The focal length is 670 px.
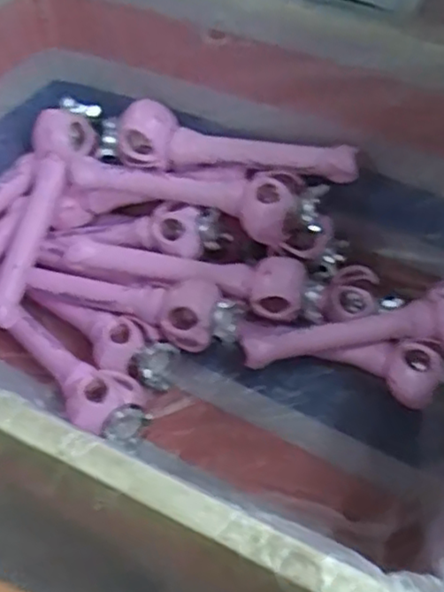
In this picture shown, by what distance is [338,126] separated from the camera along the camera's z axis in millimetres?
841

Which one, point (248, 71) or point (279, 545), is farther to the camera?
point (248, 71)

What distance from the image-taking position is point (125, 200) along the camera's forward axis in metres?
0.993

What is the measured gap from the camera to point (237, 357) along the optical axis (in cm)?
94.1

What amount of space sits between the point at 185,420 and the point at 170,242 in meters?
0.252

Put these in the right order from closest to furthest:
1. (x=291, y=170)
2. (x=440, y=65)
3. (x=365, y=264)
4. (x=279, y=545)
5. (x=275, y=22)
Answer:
1. (x=279, y=545)
2. (x=440, y=65)
3. (x=275, y=22)
4. (x=291, y=170)
5. (x=365, y=264)

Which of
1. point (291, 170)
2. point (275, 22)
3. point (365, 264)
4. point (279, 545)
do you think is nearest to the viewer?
point (279, 545)

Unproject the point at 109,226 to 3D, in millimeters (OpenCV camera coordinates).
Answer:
(-169, -104, 1015)

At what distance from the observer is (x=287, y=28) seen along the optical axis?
811mm

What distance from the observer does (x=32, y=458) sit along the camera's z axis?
17.02 inches

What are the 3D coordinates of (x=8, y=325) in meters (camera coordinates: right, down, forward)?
(-0.288, 0.040, 0.910)

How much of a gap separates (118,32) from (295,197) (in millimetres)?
320

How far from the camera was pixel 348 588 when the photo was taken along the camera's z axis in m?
0.359

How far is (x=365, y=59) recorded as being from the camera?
0.771 metres

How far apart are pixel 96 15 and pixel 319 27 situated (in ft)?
1.039

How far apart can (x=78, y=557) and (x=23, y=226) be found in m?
0.602

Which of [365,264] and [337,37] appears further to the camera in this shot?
[365,264]

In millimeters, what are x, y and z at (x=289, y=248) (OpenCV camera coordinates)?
(98, -69, 970)

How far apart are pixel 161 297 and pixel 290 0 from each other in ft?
1.299

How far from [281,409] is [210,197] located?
30.7 cm

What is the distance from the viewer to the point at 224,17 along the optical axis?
33.36 inches

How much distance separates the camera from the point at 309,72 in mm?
820

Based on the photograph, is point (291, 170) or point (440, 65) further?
point (291, 170)
